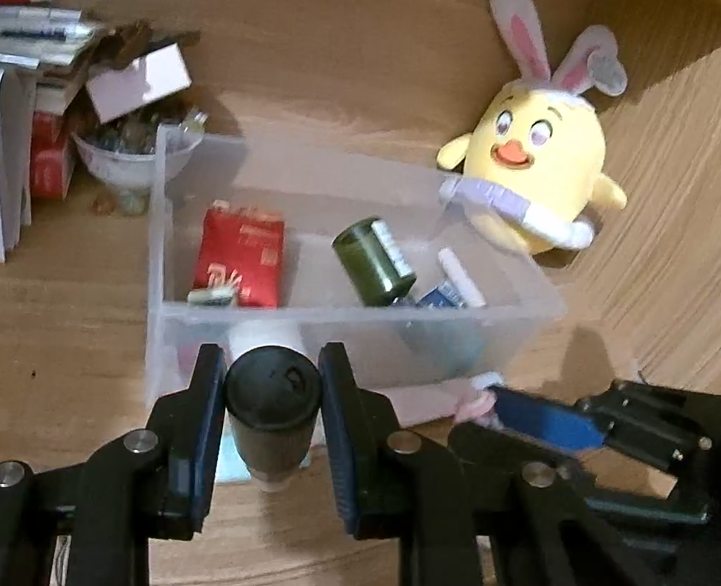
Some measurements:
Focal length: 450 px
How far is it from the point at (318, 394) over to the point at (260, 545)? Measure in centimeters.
12.2 cm

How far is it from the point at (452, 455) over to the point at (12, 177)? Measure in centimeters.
27.9 cm

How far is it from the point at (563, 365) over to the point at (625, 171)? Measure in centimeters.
22.4 cm

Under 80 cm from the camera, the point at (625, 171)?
yes

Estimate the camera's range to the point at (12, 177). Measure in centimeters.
20.4 cm

